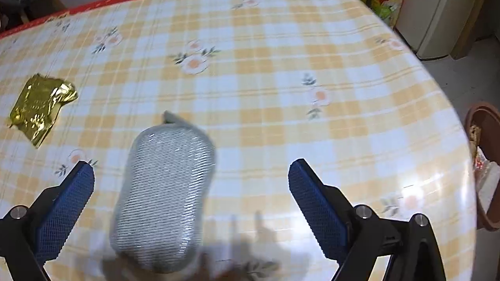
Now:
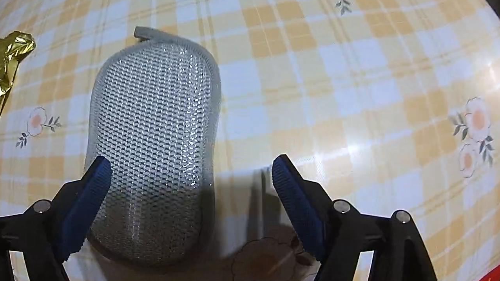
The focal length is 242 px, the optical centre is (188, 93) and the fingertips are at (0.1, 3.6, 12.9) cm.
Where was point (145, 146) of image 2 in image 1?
[161, 196]
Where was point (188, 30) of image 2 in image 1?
[200, 119]
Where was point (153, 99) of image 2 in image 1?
[170, 166]
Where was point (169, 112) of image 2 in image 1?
[179, 176]
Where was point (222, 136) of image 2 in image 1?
[211, 197]
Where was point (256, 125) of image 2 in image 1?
[233, 194]
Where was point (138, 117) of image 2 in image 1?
[159, 175]
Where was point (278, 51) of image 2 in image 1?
[257, 144]
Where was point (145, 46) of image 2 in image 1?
[170, 128]
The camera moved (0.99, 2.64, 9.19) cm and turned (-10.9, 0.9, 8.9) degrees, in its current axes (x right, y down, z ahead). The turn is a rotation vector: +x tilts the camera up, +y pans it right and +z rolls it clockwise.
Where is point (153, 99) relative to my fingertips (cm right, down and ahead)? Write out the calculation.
Same point in image 1: (170, 166)
Lens distortion: small
Without the rotation = (170, 166) rotated by (10.9, -0.9, -8.9) degrees = (175, 120)
Disparity in x = 175 - 153 = 22 px
Pixels from centre = 175 - 188 = -13 px
Depth = (focal length * move right - pixels from centre * move ahead) / disparity = (242 * 0.99 - (-13) * 9.19) / 22 = (239.58 - (-119.47)) / 22 = 359.05 / 22 = 16.3 cm
Right of the camera = (x - centre x) * depth / focal length = (153 - 188) * 16.3 / 242 = -2.4 cm
Down from the camera = (y - centre y) * depth / focal length = (99 - 93) * 16.3 / 242 = 0.4 cm
Offset = (right, down, depth) - fingertips = (-2.4, 0.4, 16.3) - (0.1, 3.6, 12.9) = (-2.5, -3.2, 3.4) cm
Between the fingers? no
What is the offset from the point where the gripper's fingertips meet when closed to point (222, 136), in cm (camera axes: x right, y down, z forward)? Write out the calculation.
Same point in image 1: (211, 197)
Lens distortion: small
Without the rotation = (211, 197) rotated by (10.9, -0.9, -8.9) degrees = (217, 142)
Disparity in y = 142 - 136 = 6 px, too small to triangulate
Depth by eye: about 15.2 cm
Right of the camera = (x - centre x) * depth / focal length = (222 - 188) * 15.2 / 242 = 2.1 cm
Down from the camera = (y - centre y) * depth / focal length = (136 - 93) * 15.2 / 242 = 2.7 cm
Offset = (right, down, depth) - fingertips = (2.1, 2.7, 15.2) - (0.1, 3.6, 12.9) = (2.0, -0.9, 2.3) cm
Between the fingers? no
